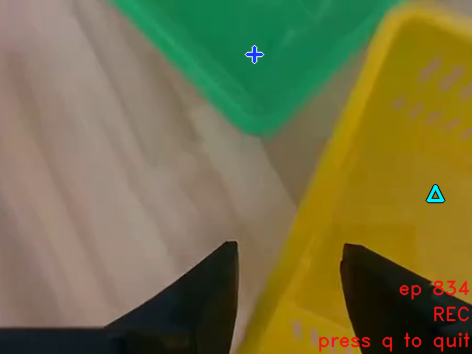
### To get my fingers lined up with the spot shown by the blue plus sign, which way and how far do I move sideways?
left 1.4 centimeters

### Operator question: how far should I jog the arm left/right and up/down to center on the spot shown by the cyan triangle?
right 5.6 centimeters / up 0.9 centimeters

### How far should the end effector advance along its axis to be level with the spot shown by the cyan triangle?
3.0 centimeters

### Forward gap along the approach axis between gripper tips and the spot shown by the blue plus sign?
6.4 centimeters

